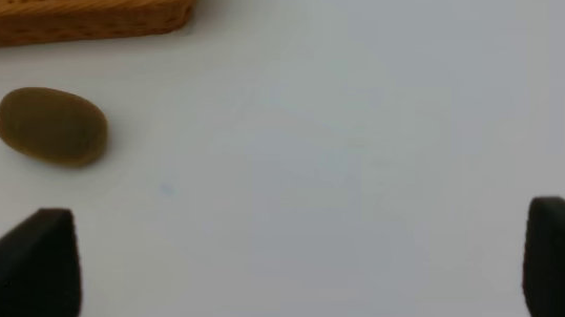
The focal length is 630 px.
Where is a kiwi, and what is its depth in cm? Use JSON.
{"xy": [50, 125], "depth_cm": 43.0}
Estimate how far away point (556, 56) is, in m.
0.499
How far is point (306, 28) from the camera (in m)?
0.542
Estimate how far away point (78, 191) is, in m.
0.443
